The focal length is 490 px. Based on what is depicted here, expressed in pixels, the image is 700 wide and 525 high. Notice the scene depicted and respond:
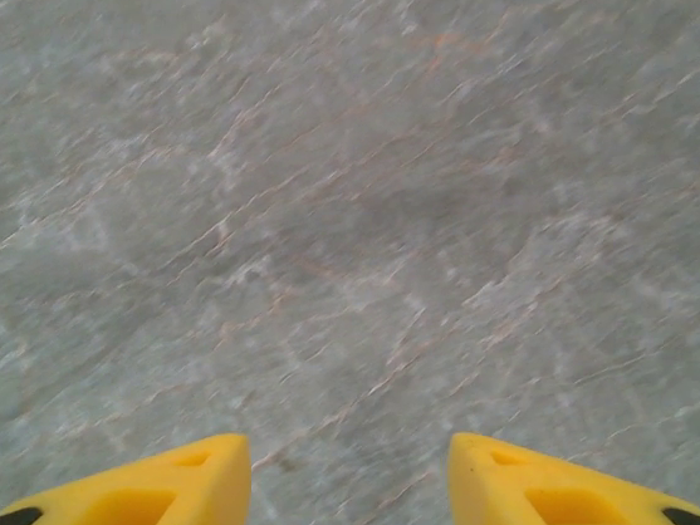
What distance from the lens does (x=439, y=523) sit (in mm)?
234

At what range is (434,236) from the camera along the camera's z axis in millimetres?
271

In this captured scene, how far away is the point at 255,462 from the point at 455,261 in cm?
14.7

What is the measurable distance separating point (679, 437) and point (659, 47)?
228mm

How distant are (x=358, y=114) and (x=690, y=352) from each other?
221 millimetres

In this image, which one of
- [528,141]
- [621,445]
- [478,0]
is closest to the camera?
[621,445]

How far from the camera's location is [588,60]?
0.299 m

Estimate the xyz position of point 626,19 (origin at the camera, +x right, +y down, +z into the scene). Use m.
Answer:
(0.172, -0.151, 0.306)

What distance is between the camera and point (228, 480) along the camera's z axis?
3.08 inches

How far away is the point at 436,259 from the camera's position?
0.878 feet

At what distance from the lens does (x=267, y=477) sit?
24.0 cm

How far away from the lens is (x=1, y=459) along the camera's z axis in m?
0.244

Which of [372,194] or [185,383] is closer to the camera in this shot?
[185,383]

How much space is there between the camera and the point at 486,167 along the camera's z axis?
0.923ft

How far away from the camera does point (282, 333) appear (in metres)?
0.259

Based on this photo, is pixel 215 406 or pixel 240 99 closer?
pixel 215 406

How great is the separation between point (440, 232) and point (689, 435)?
16.0cm

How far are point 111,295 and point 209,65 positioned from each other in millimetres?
150

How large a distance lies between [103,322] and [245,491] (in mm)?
205

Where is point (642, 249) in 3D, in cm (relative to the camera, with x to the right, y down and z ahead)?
(16.0, -0.7, 26.7)

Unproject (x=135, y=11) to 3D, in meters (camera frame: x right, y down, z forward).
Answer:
(-0.137, -0.160, 0.313)

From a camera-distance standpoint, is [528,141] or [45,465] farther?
[528,141]

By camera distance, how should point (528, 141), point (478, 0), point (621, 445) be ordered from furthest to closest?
point (478, 0) → point (528, 141) → point (621, 445)
